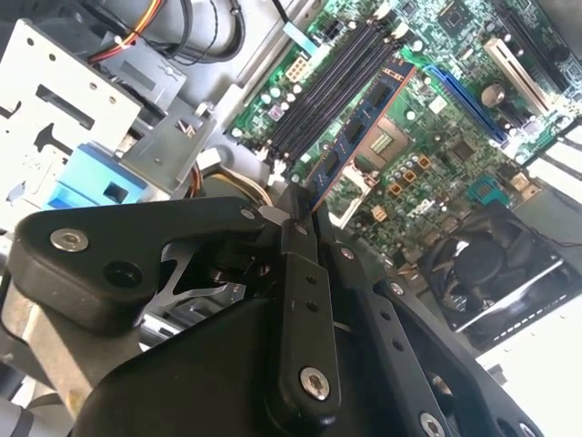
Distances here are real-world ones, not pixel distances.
Between the point at column 136, row 111 and the point at column 226, row 107, the distance is 6.1 inches.
Between the point at column 293, row 170 and the point at column 374, row 407, the distance is 11.7 inches.
Between the point at column 392, row 251 and the point at column 56, row 207, the distance is 12.7 inches.
From where the picture was taken, the point at column 392, row 251 is about 16.0 inches away.
The point at column 56, row 207 appears at a camera distance of 7.9 inches.
Seen from the camera, of the point at column 226, row 107 and the point at column 374, row 407 the further one is the point at column 226, row 107.
Measured from the camera, the point at column 293, row 170 is 14.0 inches away.
